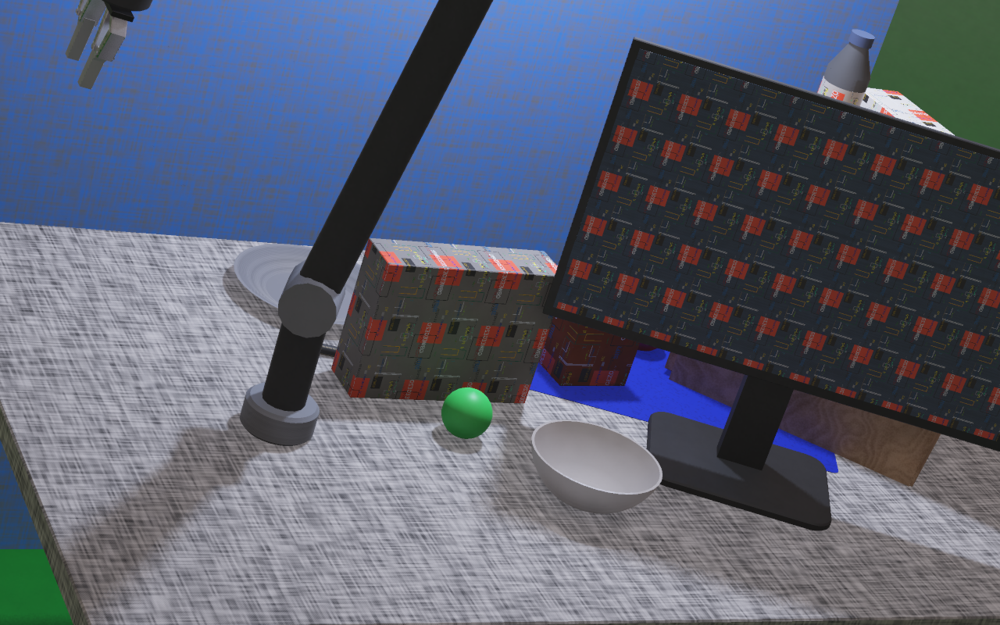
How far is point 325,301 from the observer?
7.335 ft

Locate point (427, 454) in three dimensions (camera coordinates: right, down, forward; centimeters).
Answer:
(-7.8, 15.4, 238.0)

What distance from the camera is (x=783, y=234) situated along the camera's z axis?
241.9 centimetres

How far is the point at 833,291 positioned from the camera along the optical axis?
2.442 m

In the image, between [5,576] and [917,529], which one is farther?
[5,576]

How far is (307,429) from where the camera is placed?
7.577ft

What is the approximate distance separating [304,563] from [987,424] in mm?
839

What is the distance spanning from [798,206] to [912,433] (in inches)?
15.02

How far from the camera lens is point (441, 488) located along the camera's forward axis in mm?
2323

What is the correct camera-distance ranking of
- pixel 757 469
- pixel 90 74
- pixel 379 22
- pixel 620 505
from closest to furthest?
1. pixel 90 74
2. pixel 620 505
3. pixel 757 469
4. pixel 379 22

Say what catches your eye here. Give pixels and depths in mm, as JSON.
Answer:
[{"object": "ball", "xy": [466, 412], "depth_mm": 2401}, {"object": "box", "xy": [444, 321], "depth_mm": 2442}]

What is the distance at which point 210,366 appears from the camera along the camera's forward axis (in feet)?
7.924

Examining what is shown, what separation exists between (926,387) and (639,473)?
34.7 cm

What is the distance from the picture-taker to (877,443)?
8.683ft

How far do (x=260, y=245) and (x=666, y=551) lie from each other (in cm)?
66.9

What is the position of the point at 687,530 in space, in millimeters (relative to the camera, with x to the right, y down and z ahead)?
(204, 238, 2395)

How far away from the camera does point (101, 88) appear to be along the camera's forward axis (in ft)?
9.323

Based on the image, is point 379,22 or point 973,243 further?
point 379,22
